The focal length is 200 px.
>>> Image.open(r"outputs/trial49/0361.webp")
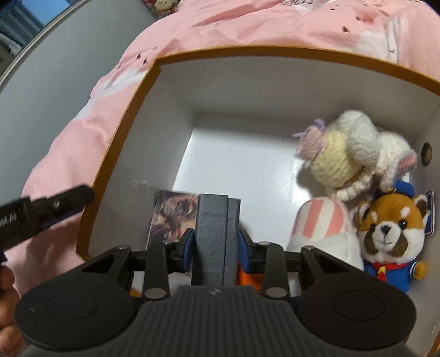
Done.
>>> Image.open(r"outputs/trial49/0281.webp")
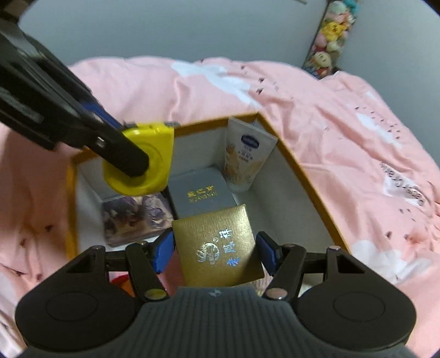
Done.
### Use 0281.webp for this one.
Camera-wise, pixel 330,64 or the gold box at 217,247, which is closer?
the gold box at 217,247

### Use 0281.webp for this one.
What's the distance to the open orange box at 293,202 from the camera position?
20.2 cm

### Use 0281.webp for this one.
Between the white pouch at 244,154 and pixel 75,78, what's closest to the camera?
pixel 75,78

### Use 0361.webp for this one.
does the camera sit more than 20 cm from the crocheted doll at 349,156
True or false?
false

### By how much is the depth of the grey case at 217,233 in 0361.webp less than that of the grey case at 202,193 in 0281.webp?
11.6 cm

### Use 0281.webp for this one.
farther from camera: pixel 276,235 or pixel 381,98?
pixel 381,98

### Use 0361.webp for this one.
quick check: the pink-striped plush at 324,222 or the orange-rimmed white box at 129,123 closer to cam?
the pink-striped plush

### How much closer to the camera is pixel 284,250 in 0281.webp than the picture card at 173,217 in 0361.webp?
14.1 cm

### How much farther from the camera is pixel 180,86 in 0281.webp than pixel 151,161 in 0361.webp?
4.3 cm

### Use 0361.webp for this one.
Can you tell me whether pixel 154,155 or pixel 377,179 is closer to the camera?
pixel 377,179

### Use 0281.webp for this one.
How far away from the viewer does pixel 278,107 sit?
35.2 cm

